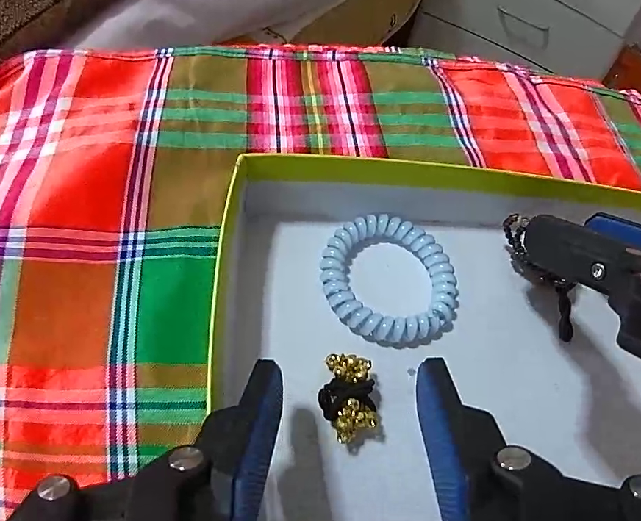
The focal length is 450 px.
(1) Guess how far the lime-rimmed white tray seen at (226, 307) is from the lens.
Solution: About 13.9 cm.
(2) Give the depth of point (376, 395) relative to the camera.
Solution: About 15.0 cm.
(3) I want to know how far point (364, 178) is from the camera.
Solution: About 17.2 cm.
